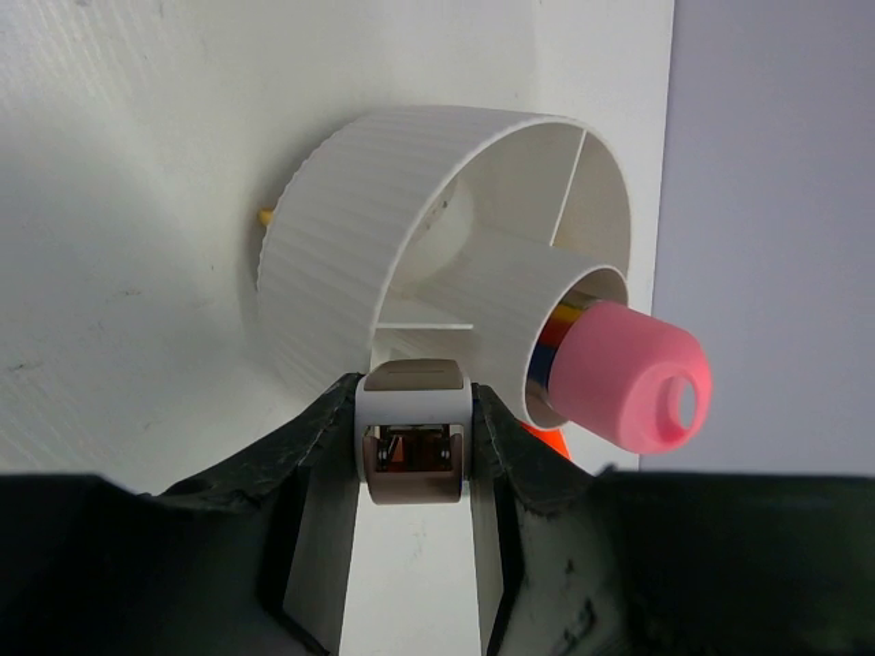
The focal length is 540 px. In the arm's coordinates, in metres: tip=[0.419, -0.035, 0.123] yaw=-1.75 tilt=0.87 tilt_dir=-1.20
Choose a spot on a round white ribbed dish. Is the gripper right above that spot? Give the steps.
Round white ribbed dish: pixel (347, 215)
Where the gripper would land: (320, 337)
Gap right in the image ~ 0.011 m
Gap up in the image ~ 0.040 m
Image right, in the arm's axes = (cos(yaw), sin(yaw)) = (cos(-1.75), sin(-1.75)) = (-0.178, -0.984)
Image up, in the arm's axes = (-sin(yaw), cos(yaw)) = (0.984, -0.178)
Move = gap right * image right + gap up * image up = 0.011 * (-0.178, -0.984) + 0.040 * (0.984, -0.178) = (0.037, -0.018) m
Goal = tip + move = (0.419, -0.035) + (0.037, -0.018) = (0.456, -0.053) m
Length of the move = sqrt(0.037**2 + (-0.018)**2) = 0.041 m
Lined up (within 0.02 m)? 0.041 >= 0.02, so no
